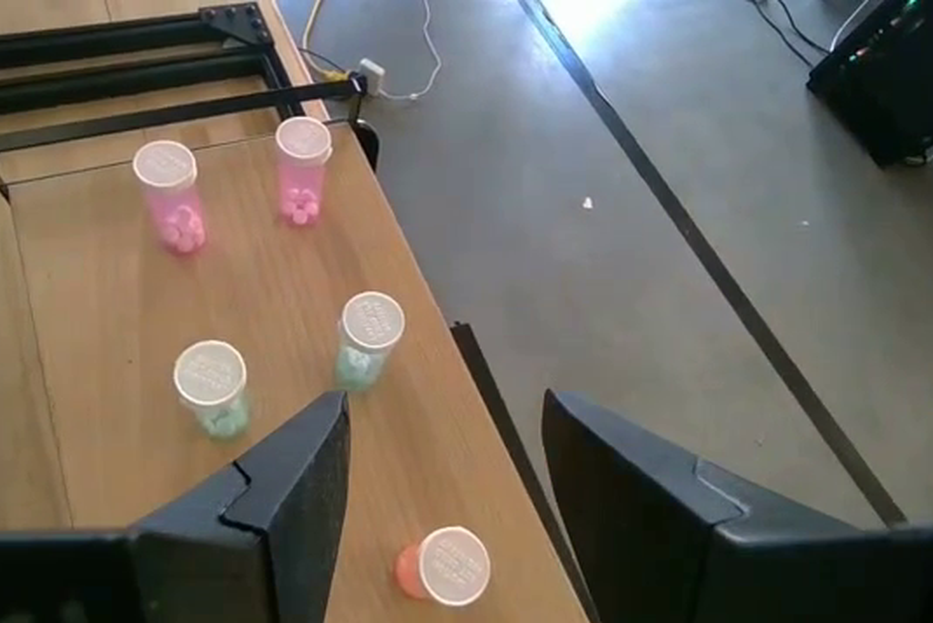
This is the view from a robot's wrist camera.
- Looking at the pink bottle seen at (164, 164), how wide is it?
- 23 millimeters
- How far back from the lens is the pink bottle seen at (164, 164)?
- 250 millimeters
